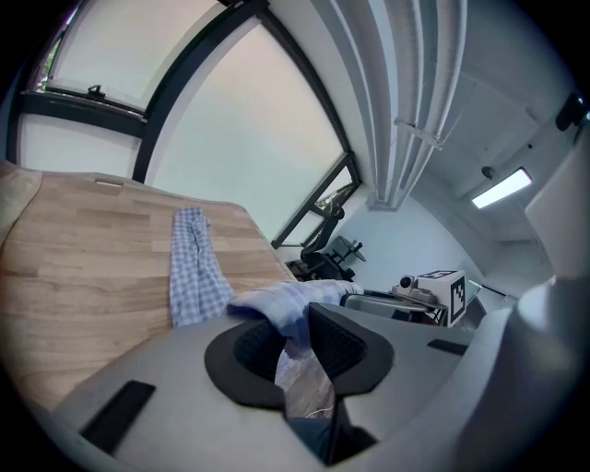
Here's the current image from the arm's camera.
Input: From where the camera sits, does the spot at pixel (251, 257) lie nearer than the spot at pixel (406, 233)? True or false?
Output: true
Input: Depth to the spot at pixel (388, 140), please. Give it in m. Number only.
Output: 1.14
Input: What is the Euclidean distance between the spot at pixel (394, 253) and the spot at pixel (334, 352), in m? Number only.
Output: 3.44
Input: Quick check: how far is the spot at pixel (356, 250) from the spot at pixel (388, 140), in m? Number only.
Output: 2.07
